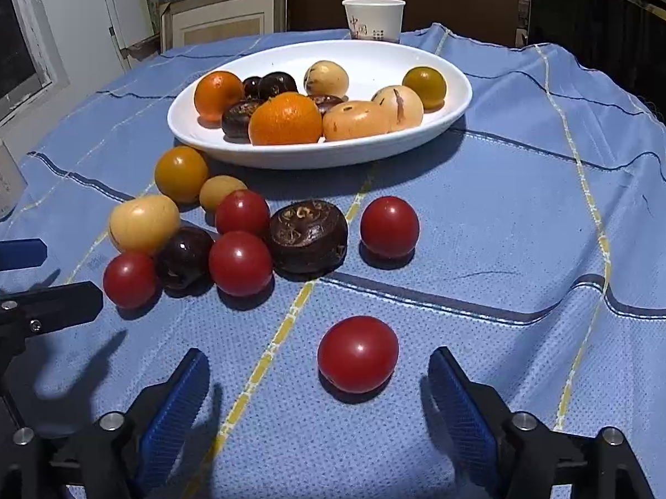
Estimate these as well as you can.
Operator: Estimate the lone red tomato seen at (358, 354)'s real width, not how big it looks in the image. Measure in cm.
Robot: Roughly 3.0 centimetres
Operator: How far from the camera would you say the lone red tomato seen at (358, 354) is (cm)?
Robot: Roughly 11.5 centimetres
